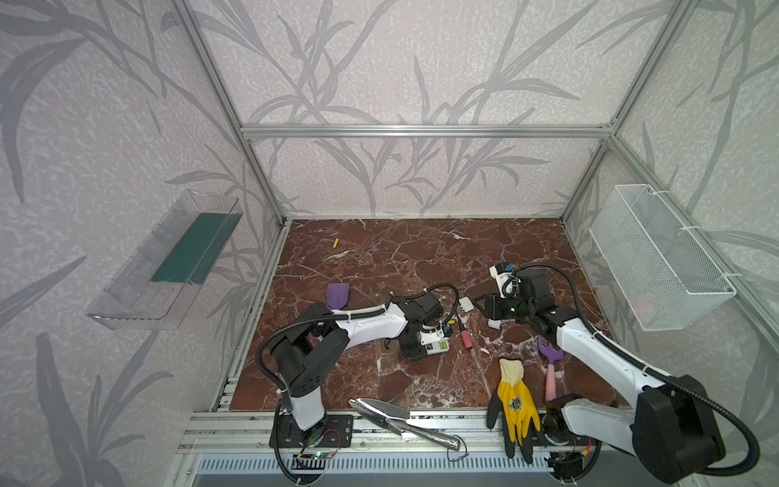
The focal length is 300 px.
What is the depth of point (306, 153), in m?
1.058
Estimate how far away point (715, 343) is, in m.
0.670
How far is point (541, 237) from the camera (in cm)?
119.0
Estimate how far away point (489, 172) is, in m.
1.135
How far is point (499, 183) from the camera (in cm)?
117.3
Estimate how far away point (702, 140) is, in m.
0.701
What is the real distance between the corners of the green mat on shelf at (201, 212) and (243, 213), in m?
0.129
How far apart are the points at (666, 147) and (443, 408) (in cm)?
92.2
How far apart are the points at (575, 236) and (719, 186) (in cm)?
57.6
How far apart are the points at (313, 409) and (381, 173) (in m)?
0.799
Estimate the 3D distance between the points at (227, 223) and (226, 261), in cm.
26.6
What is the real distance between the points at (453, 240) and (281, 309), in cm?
66.8
